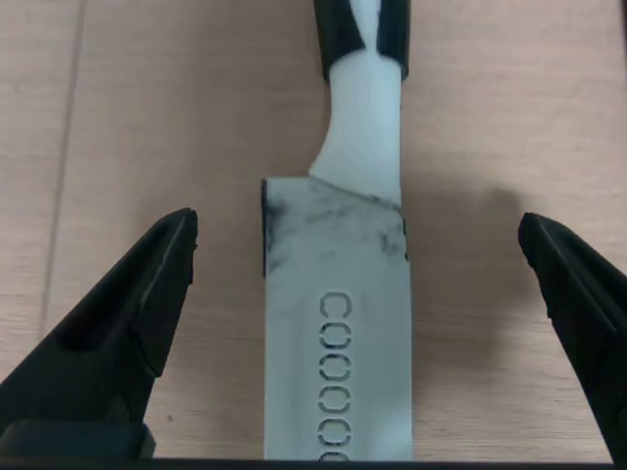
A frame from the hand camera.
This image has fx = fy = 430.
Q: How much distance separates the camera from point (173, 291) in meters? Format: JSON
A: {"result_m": 0.108}
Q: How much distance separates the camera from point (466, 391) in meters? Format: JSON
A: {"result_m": 0.151}
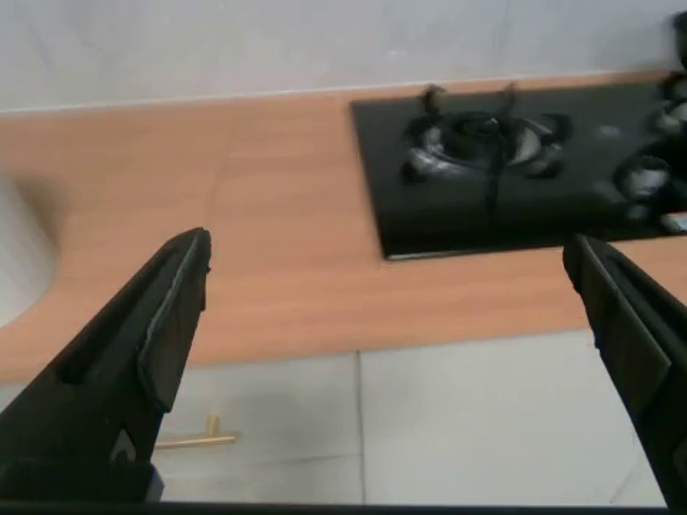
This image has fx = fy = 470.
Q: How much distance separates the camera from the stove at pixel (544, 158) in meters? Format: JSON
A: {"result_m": 0.650}
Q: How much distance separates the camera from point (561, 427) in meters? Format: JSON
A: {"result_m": 0.630}
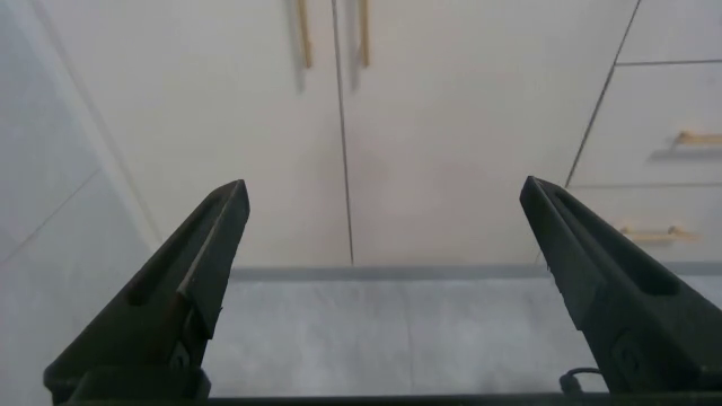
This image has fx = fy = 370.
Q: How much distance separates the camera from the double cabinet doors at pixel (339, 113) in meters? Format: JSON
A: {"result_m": 0.613}
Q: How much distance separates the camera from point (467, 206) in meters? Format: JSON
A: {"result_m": 0.748}
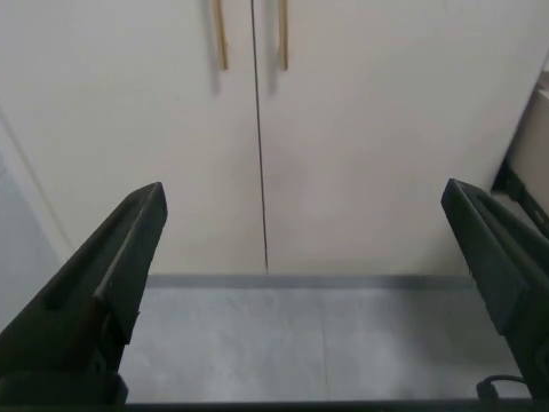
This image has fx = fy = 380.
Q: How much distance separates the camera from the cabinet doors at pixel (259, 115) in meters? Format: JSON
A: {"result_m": 0.595}
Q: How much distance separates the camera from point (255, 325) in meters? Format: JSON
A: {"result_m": 0.889}
